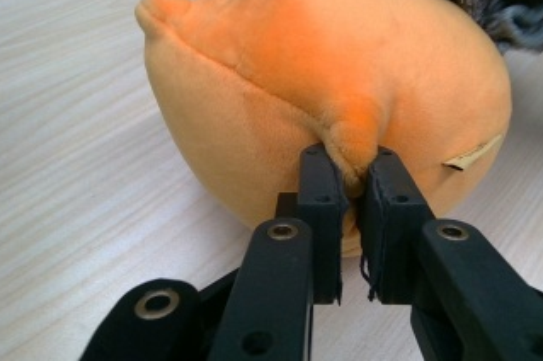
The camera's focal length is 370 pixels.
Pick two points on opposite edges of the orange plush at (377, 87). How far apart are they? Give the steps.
Physical size ≈ 11.6 cm
Opposite edges: (157, 101), (507, 79)
Apparent size = √((507 - 157)² + (101 - 79)²) = 351 px
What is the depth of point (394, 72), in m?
0.101
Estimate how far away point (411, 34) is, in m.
0.110
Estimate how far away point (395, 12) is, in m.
0.125
